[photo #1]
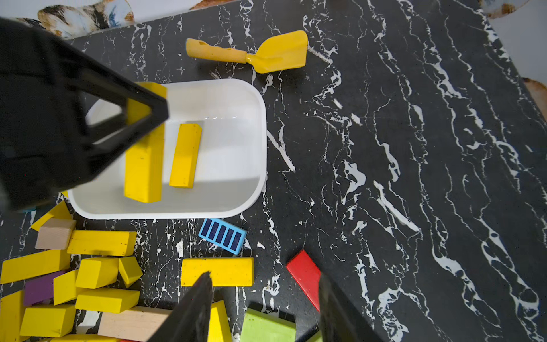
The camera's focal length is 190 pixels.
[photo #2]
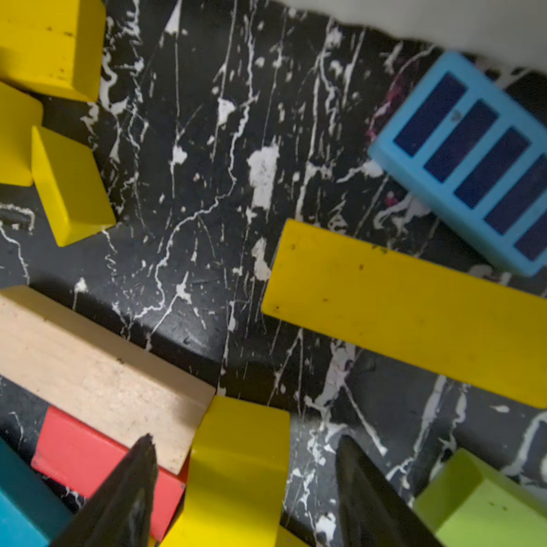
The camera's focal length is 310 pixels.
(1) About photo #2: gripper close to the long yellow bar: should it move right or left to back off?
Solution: Left.
